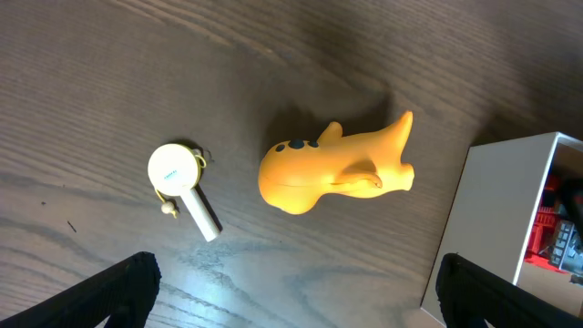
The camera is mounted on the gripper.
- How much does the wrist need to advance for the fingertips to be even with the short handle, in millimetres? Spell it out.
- one hundred seventy-one millimetres
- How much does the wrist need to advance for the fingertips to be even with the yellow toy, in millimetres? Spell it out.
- one hundred fifty-three millimetres
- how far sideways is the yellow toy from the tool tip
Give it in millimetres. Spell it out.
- forty-seven millimetres to the right
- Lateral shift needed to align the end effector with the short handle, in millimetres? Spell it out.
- ninety-eight millimetres to the left
